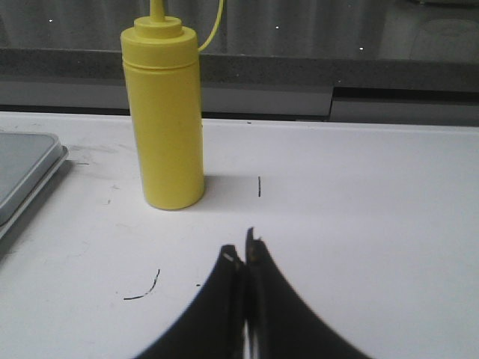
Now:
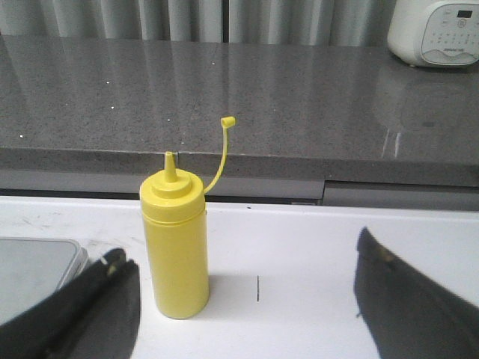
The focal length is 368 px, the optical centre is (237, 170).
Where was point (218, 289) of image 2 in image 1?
[214, 188]
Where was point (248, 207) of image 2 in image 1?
[248, 122]
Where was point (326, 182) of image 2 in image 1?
[335, 91]
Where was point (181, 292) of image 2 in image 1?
[172, 172]
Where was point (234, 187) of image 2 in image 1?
[233, 100]
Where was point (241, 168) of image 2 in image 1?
[240, 73]
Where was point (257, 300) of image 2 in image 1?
[259, 195]
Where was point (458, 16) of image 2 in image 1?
out of view
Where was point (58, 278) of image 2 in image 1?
[31, 163]
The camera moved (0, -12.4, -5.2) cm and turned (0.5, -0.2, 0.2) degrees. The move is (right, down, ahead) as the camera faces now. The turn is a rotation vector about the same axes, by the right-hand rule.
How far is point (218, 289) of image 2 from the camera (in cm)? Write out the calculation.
Same point in image 1: (214, 188)
Lens distortion: small
With the camera's turn undone = (214, 188) rotated by (-0.5, 0.2, -0.2) degrees = (215, 191)
Parallax in y = 191 − 289 = -98 px
Pixels from centre = 191 − 170 = 21 px
Depth = (focal length × move down − pixels from centre × move ahead) / parallax = (368 × (-12.4) − 21 × (-5.2)) / (-98) = (-4563.2 − (-109.2)) / (-98) = -4454 / (-98) = 45.4 cm
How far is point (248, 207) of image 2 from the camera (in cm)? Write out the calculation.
Same point in image 1: (248, 122)
Lens distortion: small
With the camera's turn undone = (248, 122) rotated by (-0.5, 0.2, -0.2) degrees = (249, 125)
Parallax in y = 125 − 207 = -82 px
Pixels from centre = 125 − 170 = -45 px
Depth = (focal length × move down − pixels from centre × move ahead) / parallax = (368 × (-12.4) − (-45) × (-5.2)) / (-82) = (-4563.2 − 234) / (-82) = -4797.2 / (-82) = 58.5 cm
